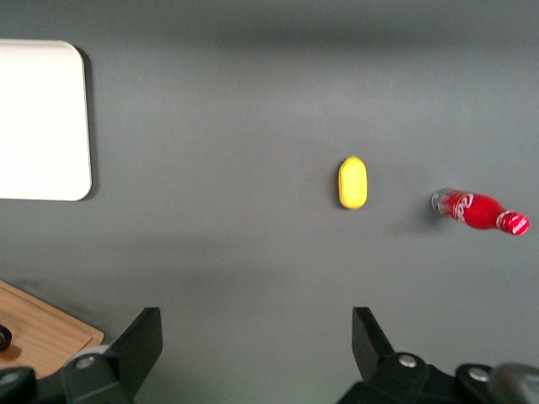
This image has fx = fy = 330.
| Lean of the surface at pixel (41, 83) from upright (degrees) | 90 |
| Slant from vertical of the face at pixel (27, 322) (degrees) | 7 |
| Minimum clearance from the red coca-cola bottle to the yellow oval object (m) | 0.126 |
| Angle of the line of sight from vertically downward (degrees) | 10 |
